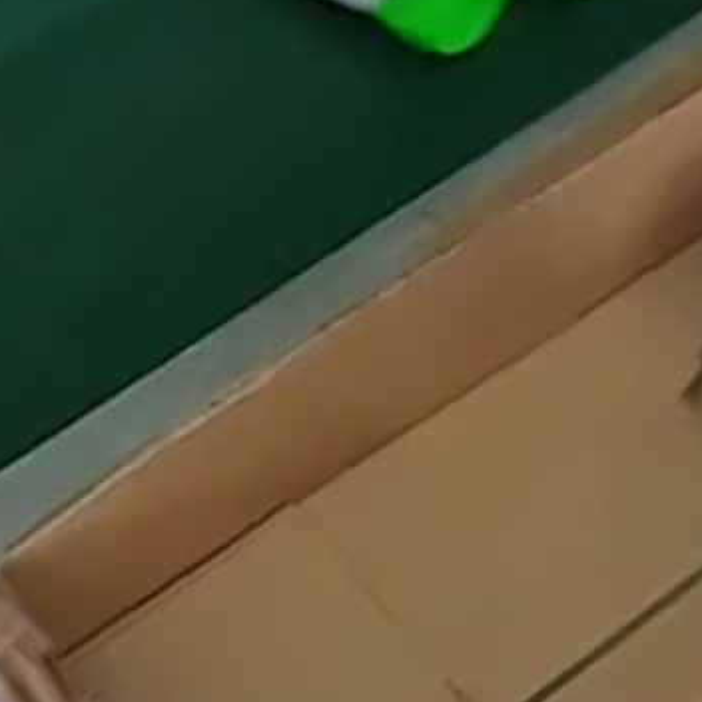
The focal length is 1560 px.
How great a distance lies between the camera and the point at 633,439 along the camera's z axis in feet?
1.765

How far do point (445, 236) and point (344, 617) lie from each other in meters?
0.154

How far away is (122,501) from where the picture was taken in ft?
1.477

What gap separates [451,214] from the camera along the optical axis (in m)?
0.580

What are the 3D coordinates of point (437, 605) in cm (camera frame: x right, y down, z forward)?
(2.8, 8.1, 50.2)

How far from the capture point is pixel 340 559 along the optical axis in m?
0.512

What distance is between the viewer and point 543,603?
50.4cm

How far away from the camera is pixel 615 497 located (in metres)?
0.524

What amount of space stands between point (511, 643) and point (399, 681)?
0.037m

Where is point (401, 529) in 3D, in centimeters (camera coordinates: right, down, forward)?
(1.7, 5.8, 51.3)

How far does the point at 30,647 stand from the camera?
0.422 m

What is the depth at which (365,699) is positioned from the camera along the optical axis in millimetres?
492

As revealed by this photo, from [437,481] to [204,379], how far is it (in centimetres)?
10.2

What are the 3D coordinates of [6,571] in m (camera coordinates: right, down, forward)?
(-0.098, 0.063, 0.451)

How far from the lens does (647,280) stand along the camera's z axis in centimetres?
56.3
